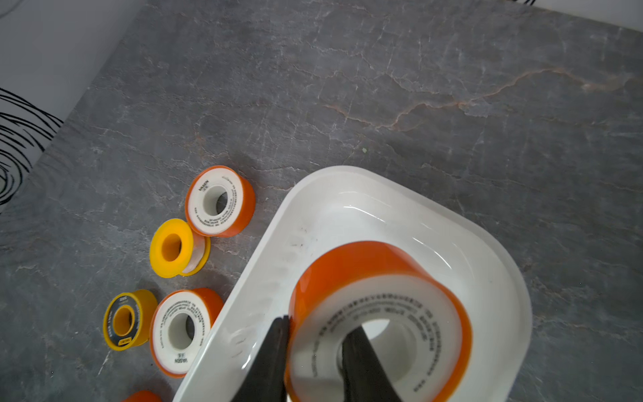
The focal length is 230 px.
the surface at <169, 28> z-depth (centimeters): 35.4
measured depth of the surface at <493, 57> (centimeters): 21.8
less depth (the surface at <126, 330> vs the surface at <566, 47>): surface at <566, 47>
